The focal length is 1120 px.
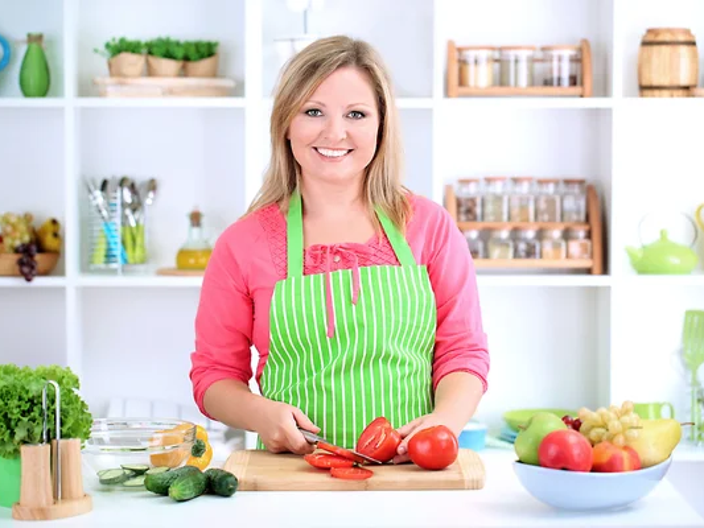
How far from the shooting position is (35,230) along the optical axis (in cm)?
375

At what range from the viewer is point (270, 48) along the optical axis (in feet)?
12.6

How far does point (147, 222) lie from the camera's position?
12.7ft

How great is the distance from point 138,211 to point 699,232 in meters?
1.91

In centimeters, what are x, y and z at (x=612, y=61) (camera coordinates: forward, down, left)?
(363, -65, -84)

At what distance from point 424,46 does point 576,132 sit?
0.60 metres

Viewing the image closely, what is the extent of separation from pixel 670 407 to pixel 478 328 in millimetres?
1742

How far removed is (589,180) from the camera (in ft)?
12.6

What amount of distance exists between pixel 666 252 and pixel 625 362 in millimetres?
449

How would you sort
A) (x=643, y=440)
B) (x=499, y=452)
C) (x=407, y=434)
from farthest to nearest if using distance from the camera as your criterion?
1. (x=499, y=452)
2. (x=407, y=434)
3. (x=643, y=440)

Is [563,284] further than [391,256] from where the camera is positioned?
Yes

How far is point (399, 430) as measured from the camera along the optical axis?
196 centimetres

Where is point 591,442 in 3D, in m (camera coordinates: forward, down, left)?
(1.70, 0.27, -0.36)

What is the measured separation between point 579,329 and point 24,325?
1924 mm

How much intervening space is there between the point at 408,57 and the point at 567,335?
43.6 inches

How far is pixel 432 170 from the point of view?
3.60 metres

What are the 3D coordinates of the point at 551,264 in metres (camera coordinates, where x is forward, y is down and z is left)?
(3.70, 0.00, -0.66)

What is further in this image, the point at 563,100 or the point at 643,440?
the point at 563,100

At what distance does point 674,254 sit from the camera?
12.0 ft

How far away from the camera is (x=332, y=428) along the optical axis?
85.6 inches

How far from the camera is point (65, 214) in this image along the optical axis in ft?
11.8

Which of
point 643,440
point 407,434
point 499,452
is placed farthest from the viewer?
point 499,452

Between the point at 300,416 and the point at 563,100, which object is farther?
the point at 563,100
